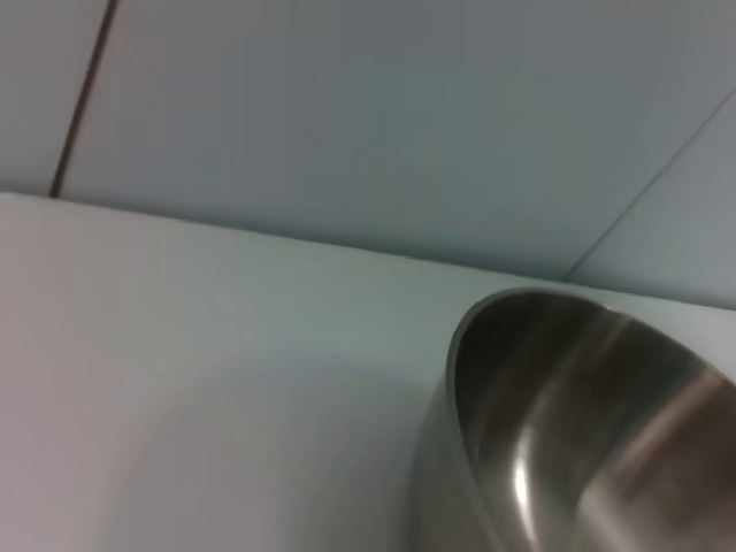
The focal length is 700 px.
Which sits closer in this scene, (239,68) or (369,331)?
(239,68)

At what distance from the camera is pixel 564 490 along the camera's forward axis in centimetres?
34.4

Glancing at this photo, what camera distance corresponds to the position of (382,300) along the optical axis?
423 mm

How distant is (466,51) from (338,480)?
23.0 centimetres

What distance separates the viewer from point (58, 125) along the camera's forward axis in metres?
0.32

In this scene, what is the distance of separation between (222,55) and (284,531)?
8.31 inches

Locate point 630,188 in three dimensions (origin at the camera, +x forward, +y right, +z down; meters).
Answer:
(0.518, 0.198, -0.067)

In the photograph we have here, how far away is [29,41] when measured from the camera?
0.29 metres

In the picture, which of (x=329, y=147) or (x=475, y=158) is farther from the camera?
(x=475, y=158)

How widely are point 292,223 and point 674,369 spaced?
221 millimetres

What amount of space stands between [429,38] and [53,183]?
200 millimetres

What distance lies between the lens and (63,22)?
29.0cm

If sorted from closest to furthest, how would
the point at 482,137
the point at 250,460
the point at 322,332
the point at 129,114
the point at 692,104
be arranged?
the point at 250,460, the point at 129,114, the point at 322,332, the point at 482,137, the point at 692,104

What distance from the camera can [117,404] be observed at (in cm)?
27.6

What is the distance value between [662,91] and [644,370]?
20.9 centimetres

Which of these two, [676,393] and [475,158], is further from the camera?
[475,158]

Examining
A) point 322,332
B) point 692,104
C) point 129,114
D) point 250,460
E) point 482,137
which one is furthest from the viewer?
point 692,104

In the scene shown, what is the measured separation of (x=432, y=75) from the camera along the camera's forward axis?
378 mm

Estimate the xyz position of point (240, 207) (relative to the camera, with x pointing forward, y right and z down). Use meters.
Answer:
(0.396, -0.068, -0.040)

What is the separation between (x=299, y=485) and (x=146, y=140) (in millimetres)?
181

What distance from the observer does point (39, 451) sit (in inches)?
9.65

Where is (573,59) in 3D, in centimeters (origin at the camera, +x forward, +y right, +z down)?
(40.7, 12.3, -12.7)

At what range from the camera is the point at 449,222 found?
0.47 meters
